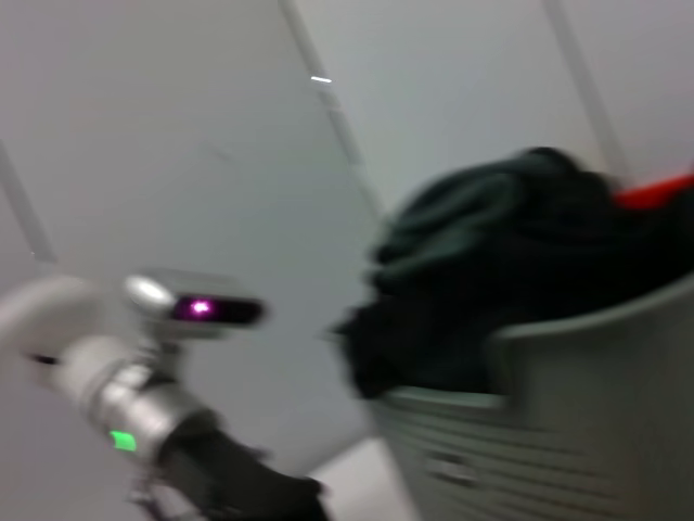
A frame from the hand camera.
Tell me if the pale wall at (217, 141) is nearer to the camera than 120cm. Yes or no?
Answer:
Yes.
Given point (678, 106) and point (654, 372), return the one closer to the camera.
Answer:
Point (654, 372).
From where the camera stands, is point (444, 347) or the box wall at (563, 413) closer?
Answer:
The box wall at (563, 413).
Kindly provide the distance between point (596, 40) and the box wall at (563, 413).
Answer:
42.1cm.
